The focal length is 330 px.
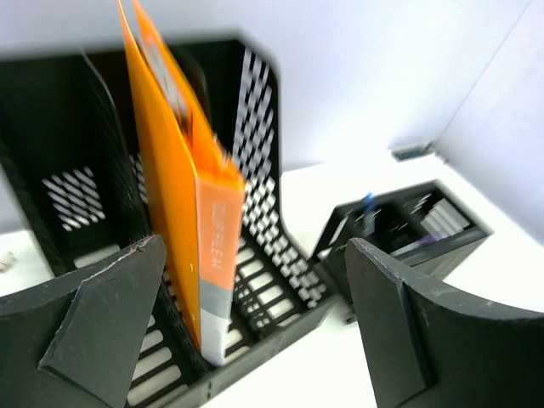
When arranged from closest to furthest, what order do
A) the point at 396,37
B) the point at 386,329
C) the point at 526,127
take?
the point at 386,329 < the point at 396,37 < the point at 526,127

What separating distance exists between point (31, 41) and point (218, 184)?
31.0 cm

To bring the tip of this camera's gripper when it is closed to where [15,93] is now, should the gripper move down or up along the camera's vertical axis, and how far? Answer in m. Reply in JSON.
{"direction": "up", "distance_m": 0.111}

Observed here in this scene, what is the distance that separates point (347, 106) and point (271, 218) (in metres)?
0.292

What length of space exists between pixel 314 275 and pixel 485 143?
58.1 centimetres

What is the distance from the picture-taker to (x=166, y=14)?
1.174ft

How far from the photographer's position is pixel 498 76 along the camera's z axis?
0.674 metres

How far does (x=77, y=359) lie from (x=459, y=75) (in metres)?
0.797

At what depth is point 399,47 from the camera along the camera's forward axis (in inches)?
21.50

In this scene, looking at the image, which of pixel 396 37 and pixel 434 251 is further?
pixel 396 37

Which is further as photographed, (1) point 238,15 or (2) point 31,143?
(1) point 238,15

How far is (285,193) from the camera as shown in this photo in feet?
1.999

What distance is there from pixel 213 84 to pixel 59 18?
0.159 m

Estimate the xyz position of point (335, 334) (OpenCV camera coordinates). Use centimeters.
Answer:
(9.2, 16.9, 44.1)

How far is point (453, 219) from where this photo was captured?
1.530ft

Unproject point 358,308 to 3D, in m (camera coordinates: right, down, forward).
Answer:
(0.036, 0.040, 0.131)

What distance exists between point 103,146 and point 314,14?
316 millimetres

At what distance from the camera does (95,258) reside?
17.67 inches

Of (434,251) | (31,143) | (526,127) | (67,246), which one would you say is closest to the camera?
(31,143)

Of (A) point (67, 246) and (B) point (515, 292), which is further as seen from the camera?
(B) point (515, 292)

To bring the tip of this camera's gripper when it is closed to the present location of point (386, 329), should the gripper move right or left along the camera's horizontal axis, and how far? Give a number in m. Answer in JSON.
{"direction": "right", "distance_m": 0.042}

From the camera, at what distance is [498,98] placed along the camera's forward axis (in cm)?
68.3

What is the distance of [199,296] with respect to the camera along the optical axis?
0.754ft

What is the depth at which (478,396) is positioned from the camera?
61mm

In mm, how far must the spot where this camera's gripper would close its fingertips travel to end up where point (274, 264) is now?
332

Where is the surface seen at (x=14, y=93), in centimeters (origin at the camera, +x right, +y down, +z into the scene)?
(-20.9, -9.4, 27.5)

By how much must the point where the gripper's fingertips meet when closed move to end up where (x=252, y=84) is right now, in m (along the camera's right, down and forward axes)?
(-0.009, -0.147, 0.204)
